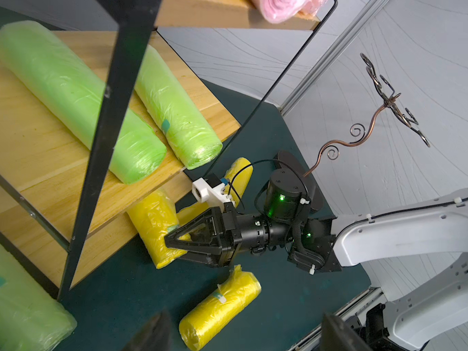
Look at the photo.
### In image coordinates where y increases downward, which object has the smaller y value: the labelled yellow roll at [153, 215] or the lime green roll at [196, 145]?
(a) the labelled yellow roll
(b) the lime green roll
b

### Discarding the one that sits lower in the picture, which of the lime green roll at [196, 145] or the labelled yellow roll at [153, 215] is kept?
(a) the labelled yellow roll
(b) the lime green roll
b

